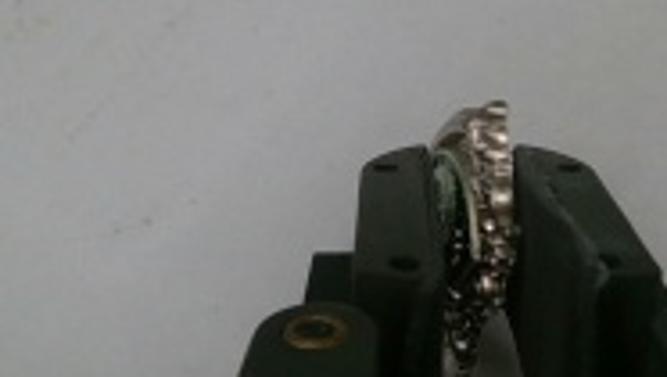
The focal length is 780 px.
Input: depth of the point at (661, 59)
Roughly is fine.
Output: 13 centimetres
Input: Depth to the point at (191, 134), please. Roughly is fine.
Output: 15 centimetres
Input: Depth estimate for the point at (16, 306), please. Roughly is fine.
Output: 14 centimetres
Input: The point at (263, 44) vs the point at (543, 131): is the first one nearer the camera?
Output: No
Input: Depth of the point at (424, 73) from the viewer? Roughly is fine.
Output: 15 centimetres
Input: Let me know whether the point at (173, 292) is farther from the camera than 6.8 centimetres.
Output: Yes
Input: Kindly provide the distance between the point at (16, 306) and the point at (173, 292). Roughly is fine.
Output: 3 centimetres
